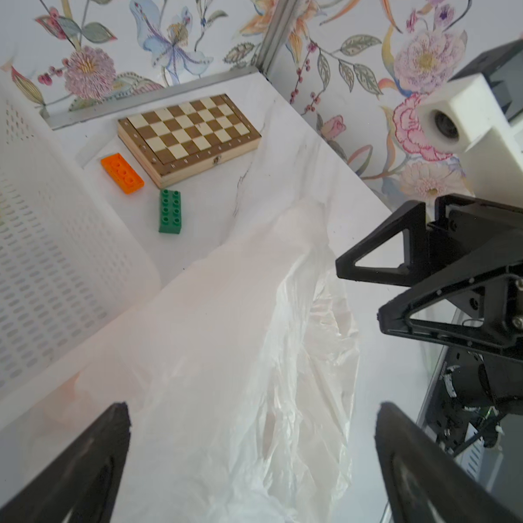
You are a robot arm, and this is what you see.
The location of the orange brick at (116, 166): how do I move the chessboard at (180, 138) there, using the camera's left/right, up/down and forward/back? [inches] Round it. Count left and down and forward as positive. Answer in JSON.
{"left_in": 3, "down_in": 2, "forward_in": -2}
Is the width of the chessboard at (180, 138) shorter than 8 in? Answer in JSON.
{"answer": true}
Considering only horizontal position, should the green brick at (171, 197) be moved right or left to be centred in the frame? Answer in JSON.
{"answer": "right"}
